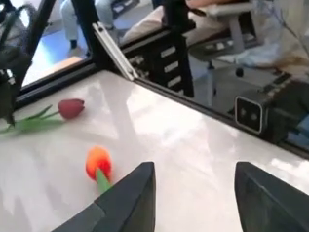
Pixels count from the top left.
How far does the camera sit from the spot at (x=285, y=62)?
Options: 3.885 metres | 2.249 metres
2.249 metres
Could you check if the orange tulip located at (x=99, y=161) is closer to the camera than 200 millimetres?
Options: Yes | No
No
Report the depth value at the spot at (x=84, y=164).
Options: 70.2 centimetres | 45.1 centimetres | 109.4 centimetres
45.1 centimetres
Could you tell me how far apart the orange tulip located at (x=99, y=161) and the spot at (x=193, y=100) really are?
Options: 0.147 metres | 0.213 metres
0.213 metres
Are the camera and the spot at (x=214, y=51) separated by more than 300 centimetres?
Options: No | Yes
No
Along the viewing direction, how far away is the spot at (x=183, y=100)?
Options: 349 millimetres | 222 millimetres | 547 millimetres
547 millimetres
